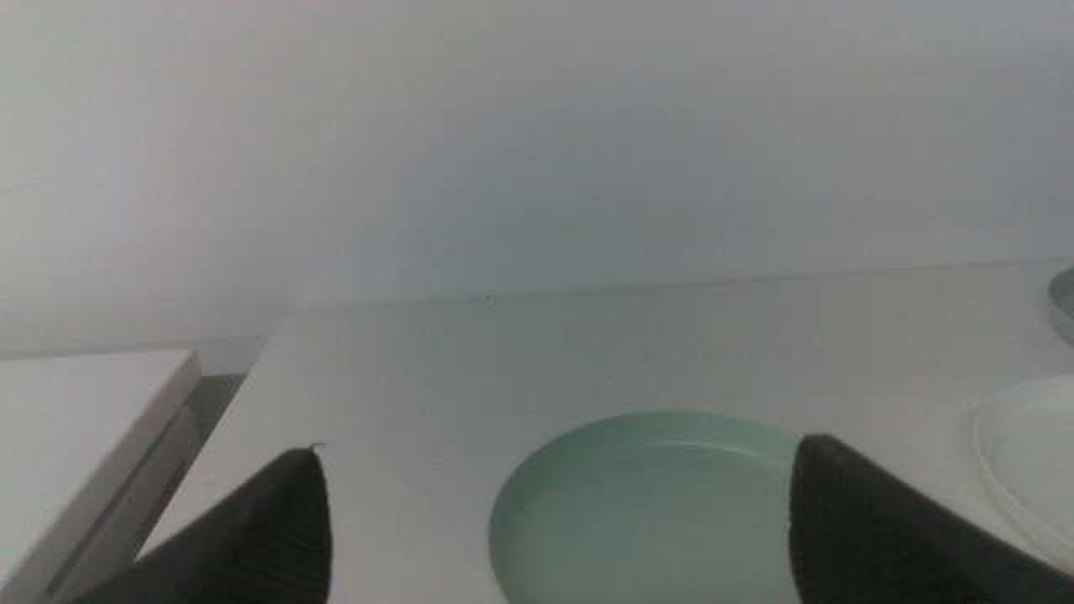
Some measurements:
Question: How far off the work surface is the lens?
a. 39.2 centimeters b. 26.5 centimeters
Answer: b. 26.5 centimeters

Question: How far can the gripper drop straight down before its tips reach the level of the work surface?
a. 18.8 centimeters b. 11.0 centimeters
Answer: a. 18.8 centimeters

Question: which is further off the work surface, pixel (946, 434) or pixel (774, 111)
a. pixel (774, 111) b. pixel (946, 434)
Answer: a. pixel (774, 111)

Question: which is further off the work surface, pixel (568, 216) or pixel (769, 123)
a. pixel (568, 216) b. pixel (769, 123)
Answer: b. pixel (769, 123)

